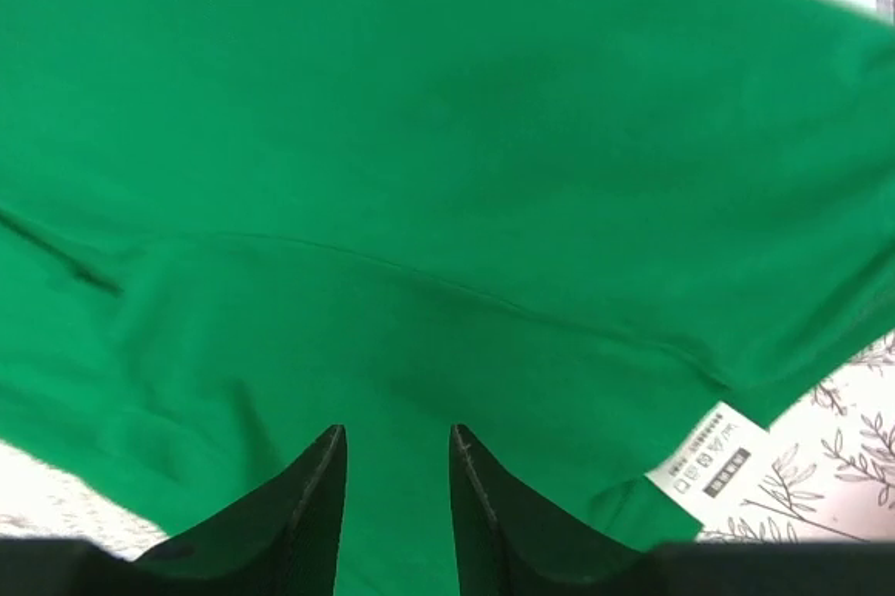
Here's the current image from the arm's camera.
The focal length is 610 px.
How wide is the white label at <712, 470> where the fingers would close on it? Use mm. 34 millimeters
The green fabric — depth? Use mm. 197 millimeters
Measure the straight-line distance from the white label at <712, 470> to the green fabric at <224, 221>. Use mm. 171 millimeters
